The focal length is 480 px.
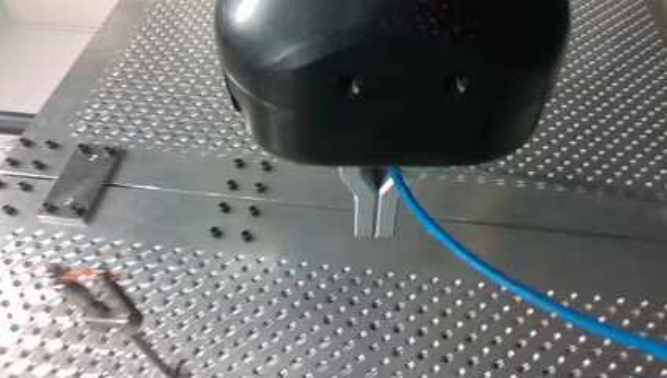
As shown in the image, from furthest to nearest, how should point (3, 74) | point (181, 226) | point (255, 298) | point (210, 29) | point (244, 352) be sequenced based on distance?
point (3, 74) → point (210, 29) → point (181, 226) → point (255, 298) → point (244, 352)

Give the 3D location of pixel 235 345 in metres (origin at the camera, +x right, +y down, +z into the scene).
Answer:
(-0.085, 0.116, 0.394)

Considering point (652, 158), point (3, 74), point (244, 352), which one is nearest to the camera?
point (244, 352)

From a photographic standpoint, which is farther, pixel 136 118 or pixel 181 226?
pixel 136 118

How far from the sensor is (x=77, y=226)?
0.468 m

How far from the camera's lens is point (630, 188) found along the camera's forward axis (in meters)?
0.493

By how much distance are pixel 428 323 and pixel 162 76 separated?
0.444 m

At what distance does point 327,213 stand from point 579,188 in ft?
0.853

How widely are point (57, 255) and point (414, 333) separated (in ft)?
1.098

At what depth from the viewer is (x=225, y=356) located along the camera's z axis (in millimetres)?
389

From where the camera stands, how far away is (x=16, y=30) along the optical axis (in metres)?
1.837

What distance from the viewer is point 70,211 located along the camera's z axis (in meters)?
0.468

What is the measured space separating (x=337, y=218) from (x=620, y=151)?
32.0 cm

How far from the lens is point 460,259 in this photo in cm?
44.4

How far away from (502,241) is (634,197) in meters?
0.154

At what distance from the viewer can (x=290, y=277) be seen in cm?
43.2

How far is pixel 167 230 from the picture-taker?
0.464 meters

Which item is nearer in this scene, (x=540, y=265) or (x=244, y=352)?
(x=244, y=352)

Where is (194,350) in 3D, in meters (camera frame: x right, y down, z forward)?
(-0.118, 0.120, 0.392)

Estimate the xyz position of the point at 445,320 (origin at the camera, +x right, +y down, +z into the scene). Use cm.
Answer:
(9.1, 9.9, 40.7)

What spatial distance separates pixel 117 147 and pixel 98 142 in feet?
0.090

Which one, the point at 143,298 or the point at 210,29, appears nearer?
the point at 143,298

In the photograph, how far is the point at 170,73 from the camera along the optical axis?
60.8 centimetres
